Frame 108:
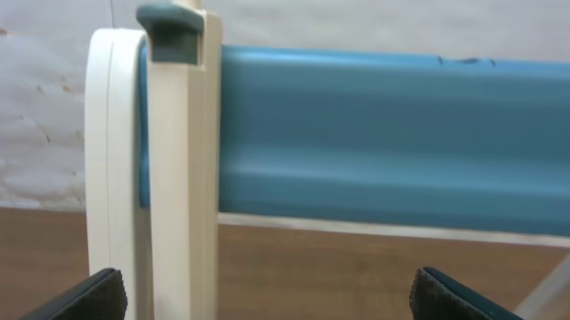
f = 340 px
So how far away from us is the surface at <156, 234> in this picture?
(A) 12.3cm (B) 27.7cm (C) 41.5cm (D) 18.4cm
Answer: (A)
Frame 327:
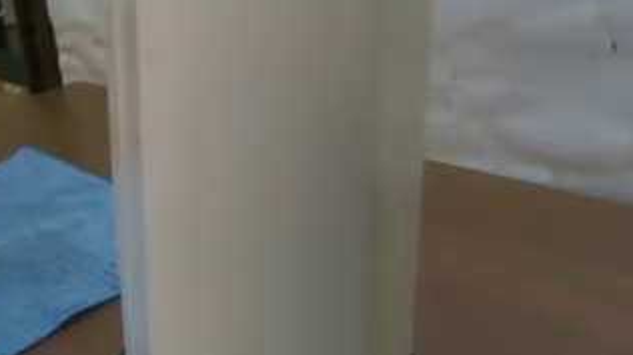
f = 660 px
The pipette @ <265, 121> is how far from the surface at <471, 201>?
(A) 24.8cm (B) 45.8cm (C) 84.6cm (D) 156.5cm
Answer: (B)
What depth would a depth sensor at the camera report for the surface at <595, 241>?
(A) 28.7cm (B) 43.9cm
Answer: (B)
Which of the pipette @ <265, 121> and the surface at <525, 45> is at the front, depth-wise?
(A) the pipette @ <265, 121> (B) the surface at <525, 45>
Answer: (A)
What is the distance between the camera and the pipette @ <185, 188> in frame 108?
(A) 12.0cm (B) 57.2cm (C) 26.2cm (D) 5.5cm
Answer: (A)
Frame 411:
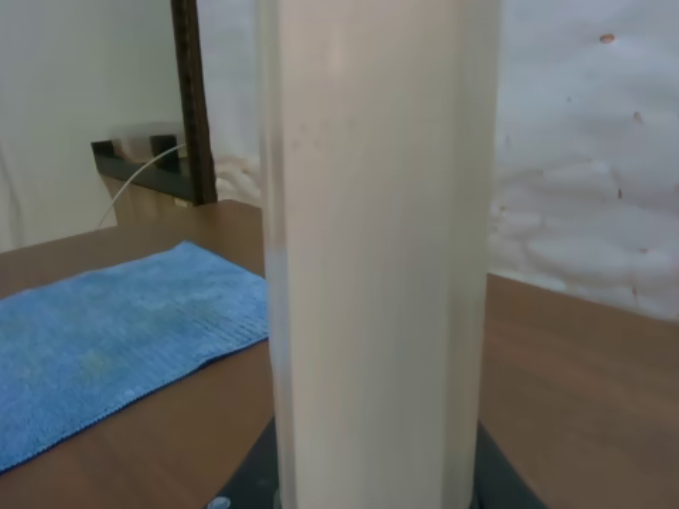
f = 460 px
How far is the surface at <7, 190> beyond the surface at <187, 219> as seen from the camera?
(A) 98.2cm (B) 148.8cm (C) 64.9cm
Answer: (C)
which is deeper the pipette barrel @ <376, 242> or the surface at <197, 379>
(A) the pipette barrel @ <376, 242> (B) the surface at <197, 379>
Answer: (B)
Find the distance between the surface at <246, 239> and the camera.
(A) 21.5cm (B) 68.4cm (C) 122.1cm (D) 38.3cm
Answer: (B)
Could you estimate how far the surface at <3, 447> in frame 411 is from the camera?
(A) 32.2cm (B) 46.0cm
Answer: (A)
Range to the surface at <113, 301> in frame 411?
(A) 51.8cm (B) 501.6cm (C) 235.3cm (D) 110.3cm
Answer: (A)
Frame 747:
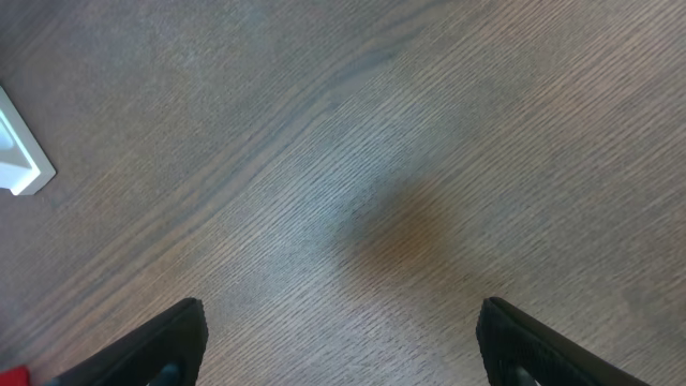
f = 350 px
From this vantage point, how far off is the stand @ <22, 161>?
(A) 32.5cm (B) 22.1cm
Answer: (B)
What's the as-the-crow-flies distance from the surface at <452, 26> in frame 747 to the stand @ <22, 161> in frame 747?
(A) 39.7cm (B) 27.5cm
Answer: (B)
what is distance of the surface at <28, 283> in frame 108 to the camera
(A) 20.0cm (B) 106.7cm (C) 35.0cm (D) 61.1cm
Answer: (C)
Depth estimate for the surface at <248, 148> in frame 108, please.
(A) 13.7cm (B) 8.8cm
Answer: (A)
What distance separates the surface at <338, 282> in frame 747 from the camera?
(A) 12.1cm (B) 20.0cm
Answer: (B)
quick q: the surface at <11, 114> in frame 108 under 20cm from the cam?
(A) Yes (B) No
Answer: (B)
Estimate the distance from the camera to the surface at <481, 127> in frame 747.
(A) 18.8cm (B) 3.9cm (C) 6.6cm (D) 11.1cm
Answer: (A)
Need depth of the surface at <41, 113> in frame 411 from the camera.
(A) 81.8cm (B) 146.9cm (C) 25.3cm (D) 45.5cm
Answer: (B)
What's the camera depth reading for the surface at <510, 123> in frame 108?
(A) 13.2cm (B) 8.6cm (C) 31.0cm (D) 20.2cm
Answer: (A)
